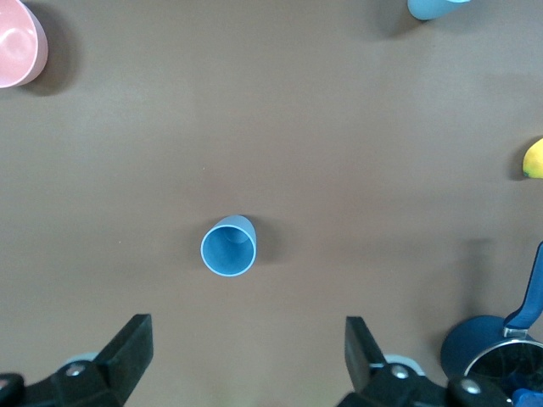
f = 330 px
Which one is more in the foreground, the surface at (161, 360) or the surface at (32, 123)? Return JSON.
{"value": "surface at (32, 123)"}

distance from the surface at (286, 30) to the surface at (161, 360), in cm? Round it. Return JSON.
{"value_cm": 63}

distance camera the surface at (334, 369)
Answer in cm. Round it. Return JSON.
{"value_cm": 63}

